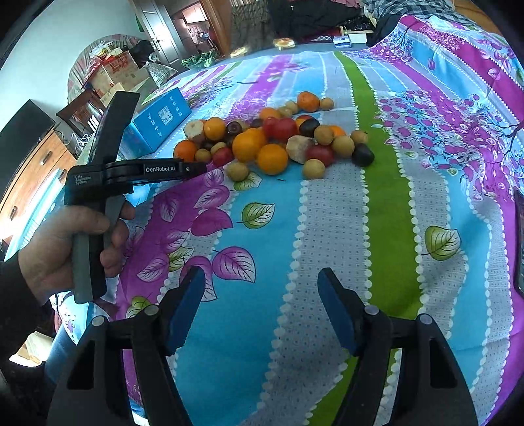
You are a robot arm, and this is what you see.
the large orange at x=271, y=159 physical width: 0.03 m
estimated 3D distance, the brown round fruit at x=324, y=135 to the large orange at x=271, y=159: 0.06 m
camera depth of the large orange at x=271, y=159: 0.21 m
measured depth of the brown round fruit at x=324, y=135: 0.19 m
